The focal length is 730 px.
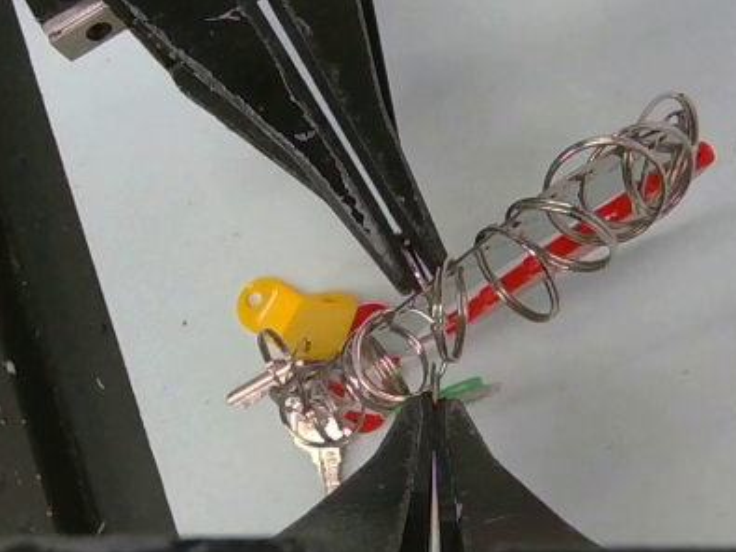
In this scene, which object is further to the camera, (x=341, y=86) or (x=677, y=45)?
(x=677, y=45)

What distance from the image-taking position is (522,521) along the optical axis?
81 mm

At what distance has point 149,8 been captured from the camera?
0.13 metres

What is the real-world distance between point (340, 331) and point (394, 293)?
2.5 centimetres

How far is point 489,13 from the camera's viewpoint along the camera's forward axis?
1.002 feet

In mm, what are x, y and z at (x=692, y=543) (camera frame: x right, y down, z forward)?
(121, 100, 255)

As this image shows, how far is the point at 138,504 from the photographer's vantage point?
0.29 meters

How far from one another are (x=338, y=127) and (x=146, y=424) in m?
0.18

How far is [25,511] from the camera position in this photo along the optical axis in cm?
28.2

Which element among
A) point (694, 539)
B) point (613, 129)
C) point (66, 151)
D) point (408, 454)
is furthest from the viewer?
point (66, 151)

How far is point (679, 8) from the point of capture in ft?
0.97

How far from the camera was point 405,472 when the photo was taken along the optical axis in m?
0.10

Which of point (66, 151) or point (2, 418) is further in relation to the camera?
point (66, 151)

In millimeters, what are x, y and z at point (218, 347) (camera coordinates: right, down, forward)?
(-57, 28, 289)

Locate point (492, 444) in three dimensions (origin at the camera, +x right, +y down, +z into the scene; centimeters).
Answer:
(4.7, 6.4, 27.1)

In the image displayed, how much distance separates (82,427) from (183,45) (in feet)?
0.70

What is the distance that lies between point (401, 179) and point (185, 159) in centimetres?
17.6

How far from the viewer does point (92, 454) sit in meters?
0.30

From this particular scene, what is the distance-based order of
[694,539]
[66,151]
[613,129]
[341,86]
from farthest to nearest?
[66,151] → [613,129] → [694,539] → [341,86]

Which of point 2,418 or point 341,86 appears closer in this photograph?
point 341,86

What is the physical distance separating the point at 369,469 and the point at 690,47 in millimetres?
261

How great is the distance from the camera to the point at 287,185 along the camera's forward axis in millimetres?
299

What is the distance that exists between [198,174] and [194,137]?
0.02 meters
